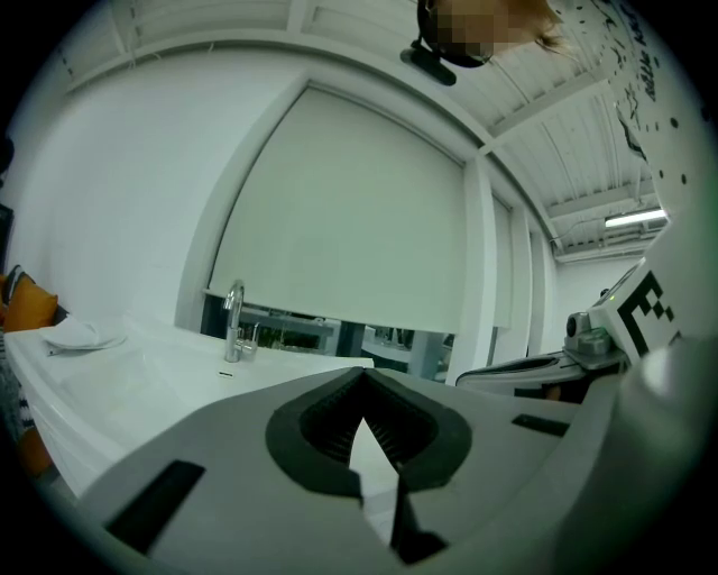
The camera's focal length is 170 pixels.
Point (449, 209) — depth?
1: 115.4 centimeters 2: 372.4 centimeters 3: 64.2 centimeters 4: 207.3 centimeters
1
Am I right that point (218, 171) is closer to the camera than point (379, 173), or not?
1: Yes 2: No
1
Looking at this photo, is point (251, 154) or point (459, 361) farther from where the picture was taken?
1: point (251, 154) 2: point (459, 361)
2
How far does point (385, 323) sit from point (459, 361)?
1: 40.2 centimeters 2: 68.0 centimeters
2
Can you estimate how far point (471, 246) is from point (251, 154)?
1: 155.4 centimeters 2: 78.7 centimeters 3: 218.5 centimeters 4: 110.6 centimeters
1
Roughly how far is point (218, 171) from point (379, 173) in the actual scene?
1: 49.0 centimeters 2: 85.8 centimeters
2
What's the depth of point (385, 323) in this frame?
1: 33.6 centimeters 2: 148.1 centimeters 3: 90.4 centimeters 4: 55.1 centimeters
3
